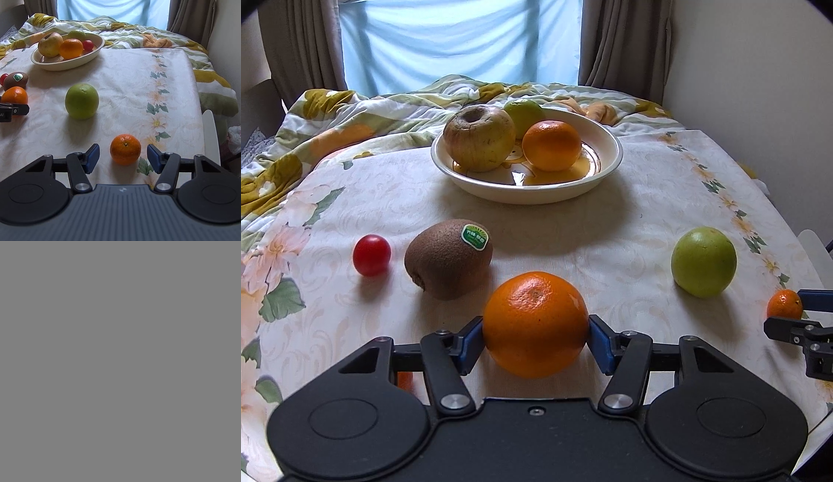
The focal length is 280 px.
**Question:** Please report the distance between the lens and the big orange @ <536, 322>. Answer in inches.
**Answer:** approximately 4.5 inches

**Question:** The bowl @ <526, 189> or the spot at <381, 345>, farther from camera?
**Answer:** the bowl @ <526, 189>

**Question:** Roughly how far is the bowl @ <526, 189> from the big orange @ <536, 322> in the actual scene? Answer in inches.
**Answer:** approximately 4.6 inches

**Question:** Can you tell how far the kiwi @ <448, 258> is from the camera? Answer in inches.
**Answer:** approximately 6.2 inches

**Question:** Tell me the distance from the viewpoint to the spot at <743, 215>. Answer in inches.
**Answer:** approximately 10.1 inches

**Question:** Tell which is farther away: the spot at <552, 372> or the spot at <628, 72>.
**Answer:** the spot at <628, 72>

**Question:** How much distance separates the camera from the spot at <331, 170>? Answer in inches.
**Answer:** approximately 11.5 inches

